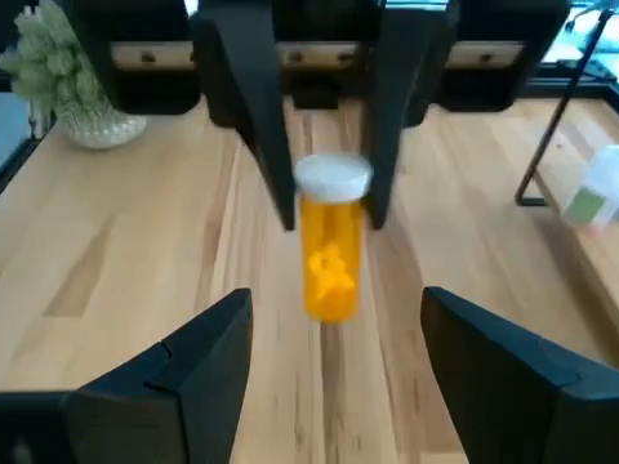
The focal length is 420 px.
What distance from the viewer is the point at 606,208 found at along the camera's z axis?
1.026ft

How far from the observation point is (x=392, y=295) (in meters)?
0.341

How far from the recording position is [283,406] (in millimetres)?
275

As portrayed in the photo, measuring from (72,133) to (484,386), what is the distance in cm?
47.9

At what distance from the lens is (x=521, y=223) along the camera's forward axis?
40.6 cm

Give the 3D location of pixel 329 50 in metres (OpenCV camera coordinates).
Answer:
(0.008, -0.070, 0.160)

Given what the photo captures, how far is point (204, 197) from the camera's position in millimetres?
418

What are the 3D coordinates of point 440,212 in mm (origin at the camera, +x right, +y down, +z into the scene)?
(129, -20, 413)

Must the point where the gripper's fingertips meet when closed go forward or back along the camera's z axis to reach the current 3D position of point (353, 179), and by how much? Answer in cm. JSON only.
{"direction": "forward", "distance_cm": 3.1}

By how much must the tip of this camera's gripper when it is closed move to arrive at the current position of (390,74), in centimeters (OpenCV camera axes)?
(2.0, -7.5, 4.1)

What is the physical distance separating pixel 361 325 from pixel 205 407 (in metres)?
0.262

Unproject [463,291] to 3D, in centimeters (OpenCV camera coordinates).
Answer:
(12.7, 4.9, 34.5)

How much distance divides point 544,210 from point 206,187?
34.3 centimetres

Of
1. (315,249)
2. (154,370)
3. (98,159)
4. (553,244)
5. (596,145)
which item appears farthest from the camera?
(596,145)

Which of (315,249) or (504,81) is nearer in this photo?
(315,249)

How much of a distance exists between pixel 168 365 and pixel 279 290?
0.908 feet

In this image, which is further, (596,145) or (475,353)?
(596,145)

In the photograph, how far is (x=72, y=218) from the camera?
391 millimetres

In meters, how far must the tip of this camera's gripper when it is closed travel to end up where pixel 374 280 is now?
0.247

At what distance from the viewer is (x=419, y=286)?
0.348m

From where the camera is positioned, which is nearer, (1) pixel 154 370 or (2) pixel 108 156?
(1) pixel 154 370

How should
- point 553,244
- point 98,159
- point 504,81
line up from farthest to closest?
point 98,159 > point 553,244 > point 504,81

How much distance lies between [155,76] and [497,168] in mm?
401

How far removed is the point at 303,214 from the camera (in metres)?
0.149

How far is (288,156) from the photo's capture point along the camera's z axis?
143 mm

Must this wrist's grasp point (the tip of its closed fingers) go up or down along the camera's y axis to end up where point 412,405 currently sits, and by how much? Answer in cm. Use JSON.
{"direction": "down", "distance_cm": 9.7}

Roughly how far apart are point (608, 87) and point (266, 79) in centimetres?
62.7
